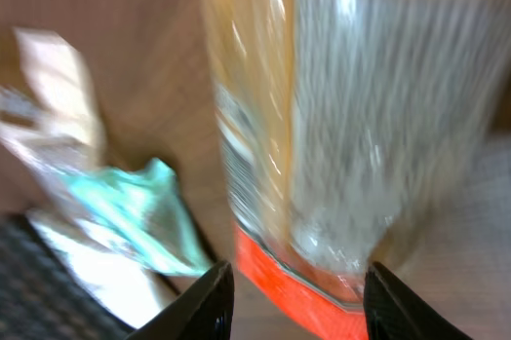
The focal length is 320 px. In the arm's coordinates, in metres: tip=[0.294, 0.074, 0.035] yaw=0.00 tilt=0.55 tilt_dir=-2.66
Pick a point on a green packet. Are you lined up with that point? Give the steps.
Green packet: at (132, 203)
Going straight down, the gripper lands at: (358, 179)
Gap right in the image ≈ -0.129 m
Gap up in the image ≈ -0.054 m
Image right, in the arm's axes = (cos(yaw), sin(yaw)) = (cos(0.00), sin(0.00)) = (1.000, 0.000)
Image up, in the arm's axes = (-sin(yaw), cos(yaw)) = (0.000, 1.000)
Move = gap right × image right + gap up × image up = -0.129 × (1.000, 0.000) + (-0.054) × (0.000, 1.000) = (-0.129, -0.054) m
New position = tip + move = (0.294, 0.074) + (-0.129, -0.054) = (0.165, 0.020) m
Length of the move = √((-0.129)² + (-0.054)²) = 0.140 m
Lined up (within 0.02 m)? 0.140 ≥ 0.02, so no
